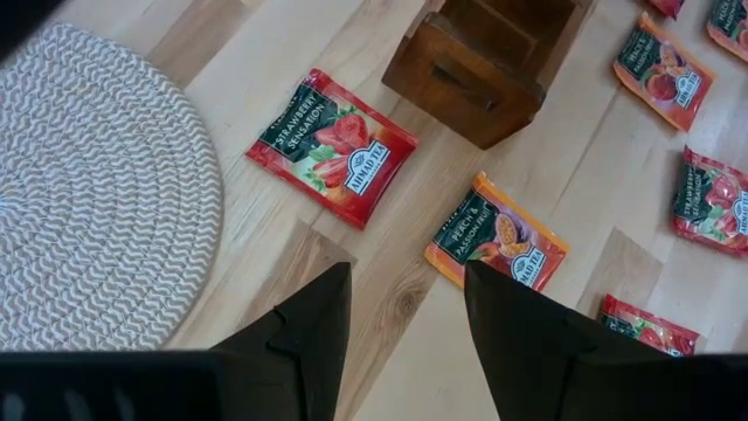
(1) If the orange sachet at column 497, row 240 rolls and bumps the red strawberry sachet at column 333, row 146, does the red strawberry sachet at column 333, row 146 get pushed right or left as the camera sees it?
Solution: Left.
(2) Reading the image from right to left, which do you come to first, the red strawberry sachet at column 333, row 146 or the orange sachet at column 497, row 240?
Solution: The orange sachet.
